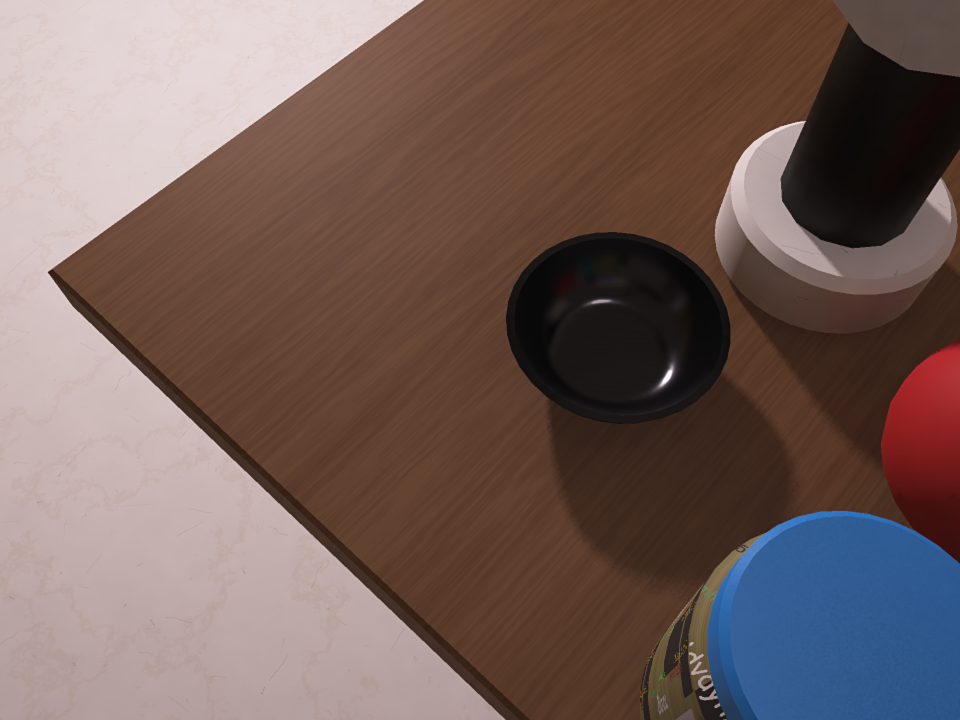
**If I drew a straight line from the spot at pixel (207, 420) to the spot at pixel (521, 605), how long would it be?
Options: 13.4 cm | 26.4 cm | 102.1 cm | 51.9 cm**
13.4 cm

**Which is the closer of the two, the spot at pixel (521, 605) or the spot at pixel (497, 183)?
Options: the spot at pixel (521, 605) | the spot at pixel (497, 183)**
the spot at pixel (521, 605)

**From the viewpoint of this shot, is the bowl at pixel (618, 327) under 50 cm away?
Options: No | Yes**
Yes

